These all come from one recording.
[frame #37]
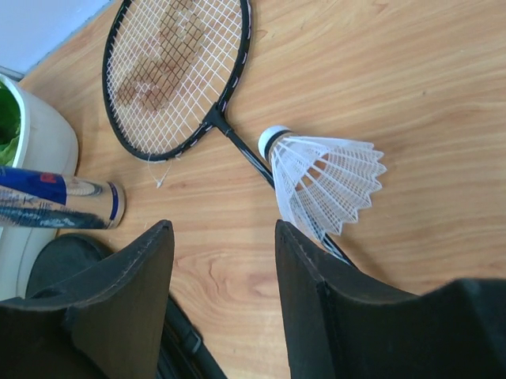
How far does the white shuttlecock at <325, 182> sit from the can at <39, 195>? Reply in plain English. Roughly 0.237 m.
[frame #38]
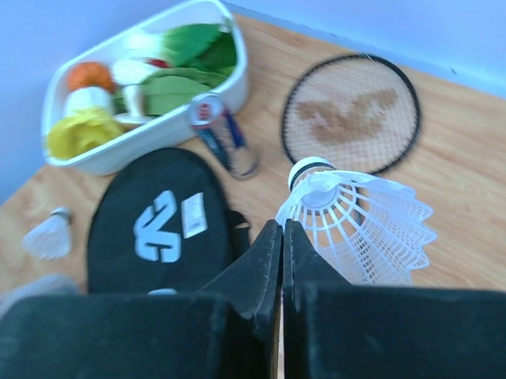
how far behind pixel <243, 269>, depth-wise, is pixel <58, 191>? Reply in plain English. Pixel <58, 191> is 0.573 m farther back.
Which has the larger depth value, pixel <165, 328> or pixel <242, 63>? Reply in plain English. It's pixel <242, 63>.
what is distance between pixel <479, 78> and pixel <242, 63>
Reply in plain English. My estimate is 0.340 m.
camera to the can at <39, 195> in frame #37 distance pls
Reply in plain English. It's roughly 0.278 m from the lens.
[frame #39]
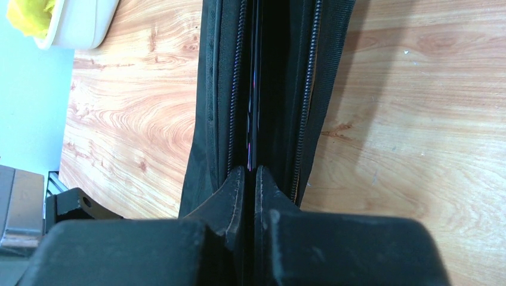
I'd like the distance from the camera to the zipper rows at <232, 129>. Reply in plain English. Looks like 0.125 m.
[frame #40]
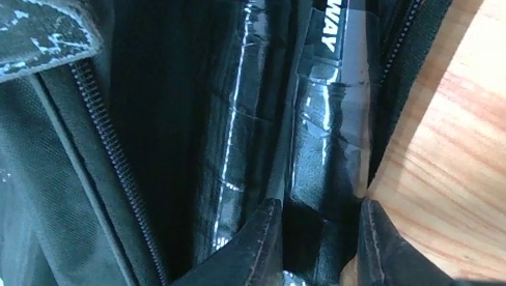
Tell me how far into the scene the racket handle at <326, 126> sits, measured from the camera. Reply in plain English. Close to 0.126 m.
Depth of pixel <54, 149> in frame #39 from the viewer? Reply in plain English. Roughly 0.594 m.
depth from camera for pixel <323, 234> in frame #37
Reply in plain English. 0.212 m.
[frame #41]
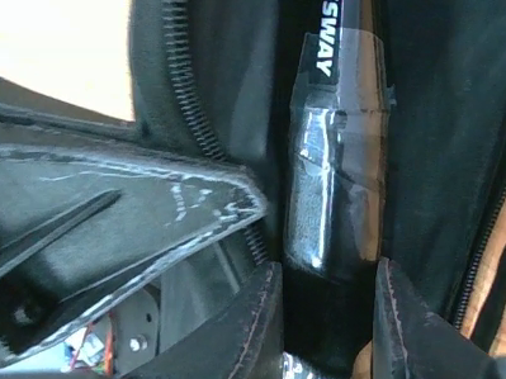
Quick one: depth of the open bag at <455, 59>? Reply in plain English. About 0.179 m.
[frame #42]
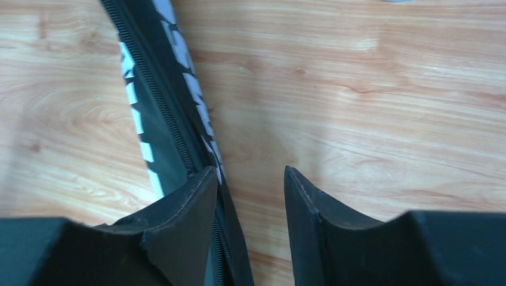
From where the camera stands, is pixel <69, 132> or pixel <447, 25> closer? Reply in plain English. Pixel <447, 25> is closer.
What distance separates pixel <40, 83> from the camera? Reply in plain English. It's 0.355 m away.
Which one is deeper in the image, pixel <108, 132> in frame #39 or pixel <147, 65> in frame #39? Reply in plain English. Probably pixel <108, 132> in frame #39.
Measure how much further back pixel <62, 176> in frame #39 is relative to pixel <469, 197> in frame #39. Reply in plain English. It's 0.420 m farther away.
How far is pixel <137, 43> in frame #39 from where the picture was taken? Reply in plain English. I'd estimate 0.368 m.
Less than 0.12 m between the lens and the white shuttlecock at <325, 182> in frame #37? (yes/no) no
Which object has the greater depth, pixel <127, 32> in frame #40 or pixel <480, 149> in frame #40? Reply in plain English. It would be pixel <127, 32> in frame #40.
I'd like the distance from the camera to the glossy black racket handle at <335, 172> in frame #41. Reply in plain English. The camera is 0.126 m from the glossy black racket handle at <335, 172> in frame #41.
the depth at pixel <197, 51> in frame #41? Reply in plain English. 0.122 m.
